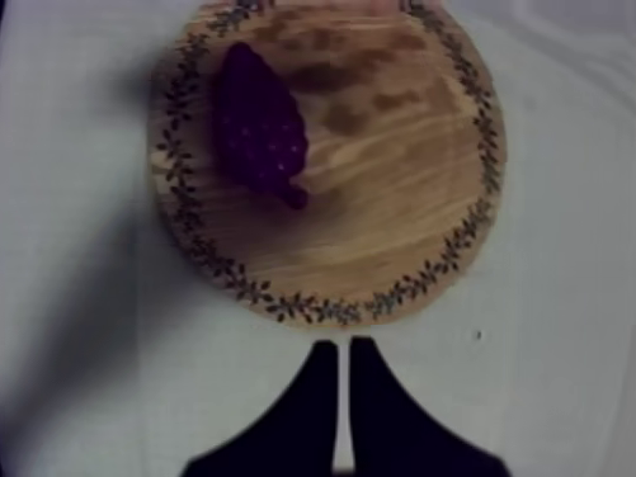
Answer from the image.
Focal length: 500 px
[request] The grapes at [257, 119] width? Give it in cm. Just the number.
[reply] 6.5
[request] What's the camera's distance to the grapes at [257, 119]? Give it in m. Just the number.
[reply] 0.317
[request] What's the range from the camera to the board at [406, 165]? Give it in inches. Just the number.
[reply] 16.0
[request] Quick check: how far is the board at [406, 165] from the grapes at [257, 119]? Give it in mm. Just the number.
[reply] 140
